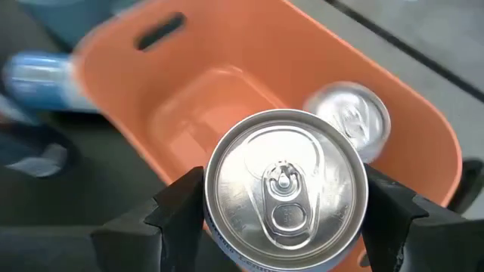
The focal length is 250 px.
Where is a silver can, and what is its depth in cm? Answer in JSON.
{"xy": [286, 183], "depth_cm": 8.7}
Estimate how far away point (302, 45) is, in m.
0.24
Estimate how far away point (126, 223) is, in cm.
6.0
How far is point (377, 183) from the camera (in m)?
0.08
